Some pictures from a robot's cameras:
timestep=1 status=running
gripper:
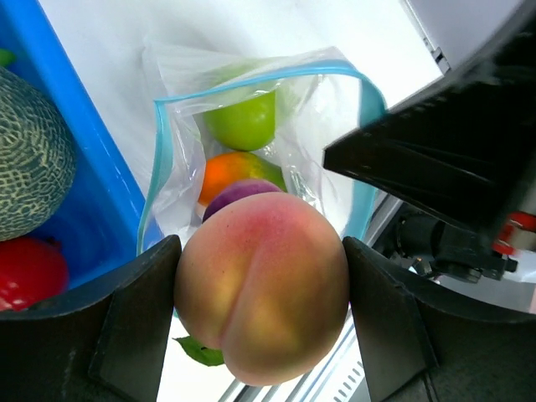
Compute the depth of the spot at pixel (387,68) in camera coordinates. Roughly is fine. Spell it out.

forty-six centimetres

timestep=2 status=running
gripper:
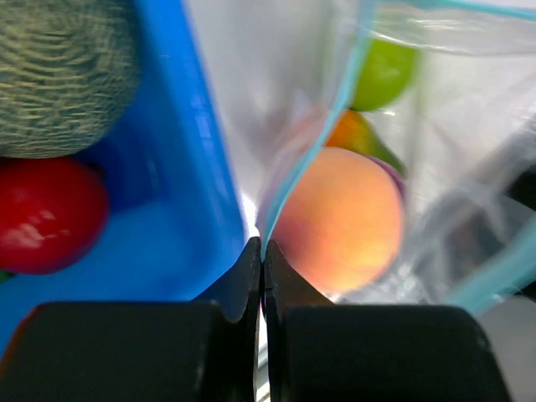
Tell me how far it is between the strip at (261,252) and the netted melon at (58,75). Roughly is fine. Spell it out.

eleven centimetres

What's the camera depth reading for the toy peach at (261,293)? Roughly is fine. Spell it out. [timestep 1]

eleven centimetres

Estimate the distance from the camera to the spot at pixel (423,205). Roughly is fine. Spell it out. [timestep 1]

fifteen centimetres

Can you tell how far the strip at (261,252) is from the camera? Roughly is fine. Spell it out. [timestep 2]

twelve centimetres

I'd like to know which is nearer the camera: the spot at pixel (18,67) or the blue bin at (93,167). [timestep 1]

the blue bin at (93,167)

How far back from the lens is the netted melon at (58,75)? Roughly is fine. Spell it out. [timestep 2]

thirteen centimetres

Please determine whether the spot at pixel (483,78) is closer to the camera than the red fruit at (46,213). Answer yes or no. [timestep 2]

no

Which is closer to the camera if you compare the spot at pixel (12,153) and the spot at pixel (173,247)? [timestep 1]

the spot at pixel (173,247)

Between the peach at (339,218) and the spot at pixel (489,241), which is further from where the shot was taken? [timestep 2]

the spot at pixel (489,241)

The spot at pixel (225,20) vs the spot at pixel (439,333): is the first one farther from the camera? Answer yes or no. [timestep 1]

yes

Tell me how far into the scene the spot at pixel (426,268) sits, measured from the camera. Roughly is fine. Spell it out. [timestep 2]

thirty-nine centimetres

